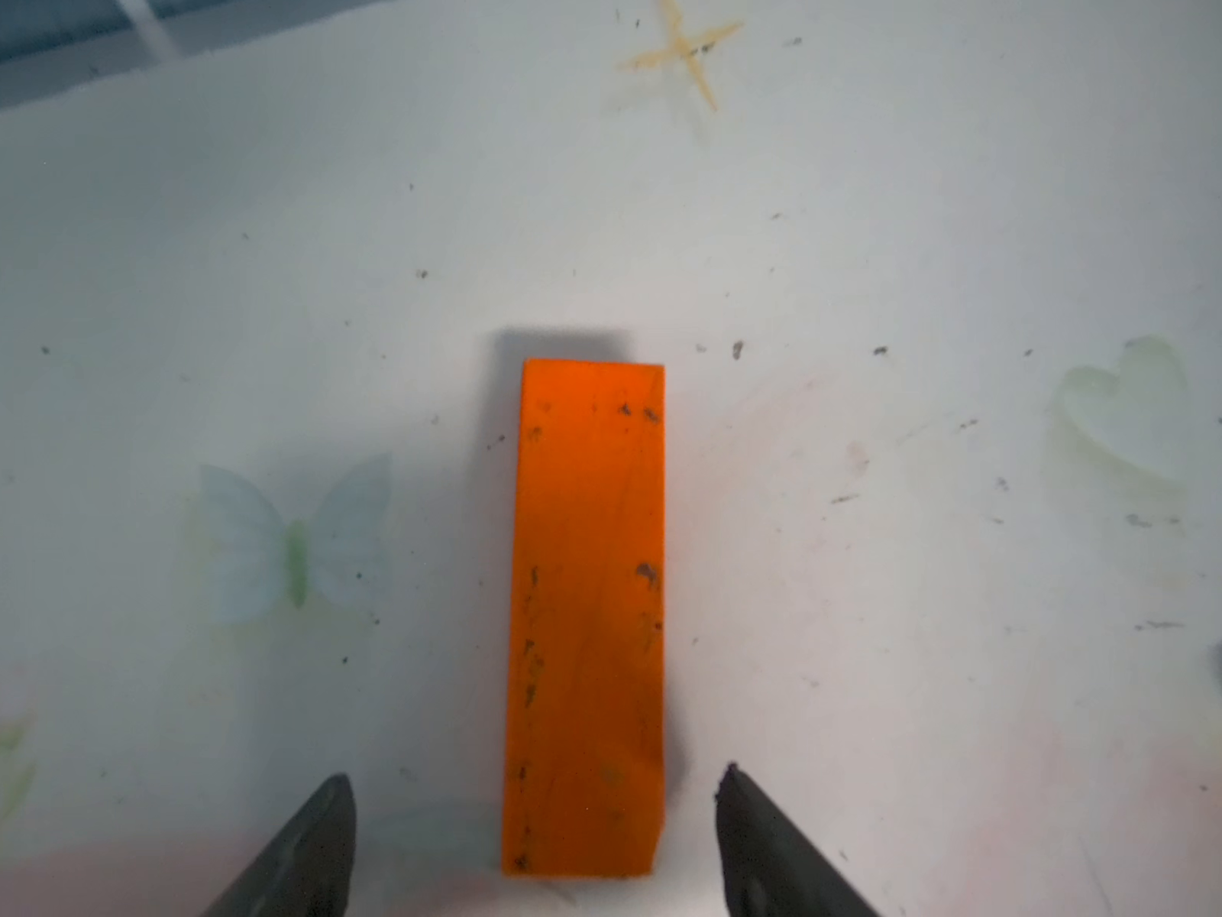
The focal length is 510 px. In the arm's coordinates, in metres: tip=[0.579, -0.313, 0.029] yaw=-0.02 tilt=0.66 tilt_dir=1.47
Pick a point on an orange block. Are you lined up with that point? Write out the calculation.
Orange block: at (584, 708)
Where the gripper would land if lowered vertically: (537, 778)
Offset right in the image ~ 0.008 m
Offset up in the image ~ 0.013 m
Image right, in the arm's axes = (cos(yaw), sin(yaw)) = (cos(-0.02), sin(-0.02)) = (1.000, -0.020)
Image up, in the arm's axes = (-sin(yaw), cos(yaw)) = (0.020, 1.000)
Move = offset right * image right + offset up * image up = 0.008 * (1.000, -0.020) + 0.013 * (0.020, 1.000) = (0.008, 0.013) m
New position = tip + move = (0.579, -0.313) + (0.008, 0.013) = (0.587, -0.300) m
Length of the move = sqrt(0.008**2 + 0.013**2) = 0.015 m
Lined up (within 0.02 m)? 0.015 < 0.02, so yes
